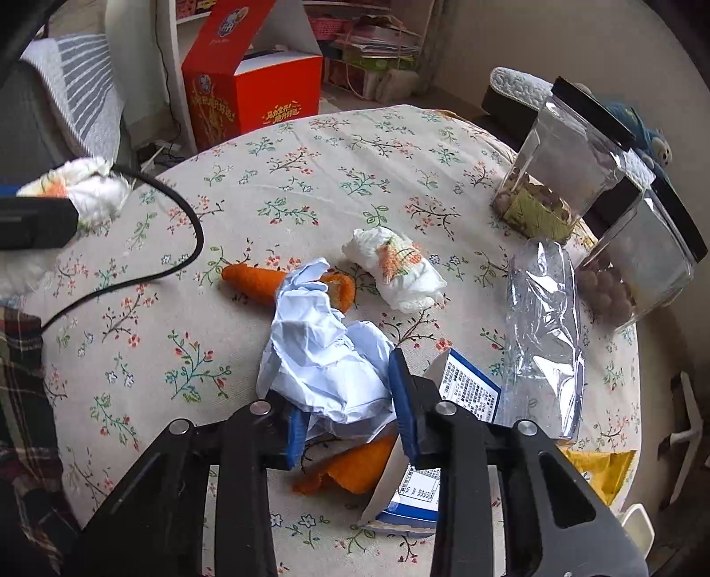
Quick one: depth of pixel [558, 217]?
0.207 m
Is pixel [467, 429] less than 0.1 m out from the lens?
Yes
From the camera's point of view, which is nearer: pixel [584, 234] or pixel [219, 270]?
Pixel [219, 270]
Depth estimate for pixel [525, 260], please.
0.180 m
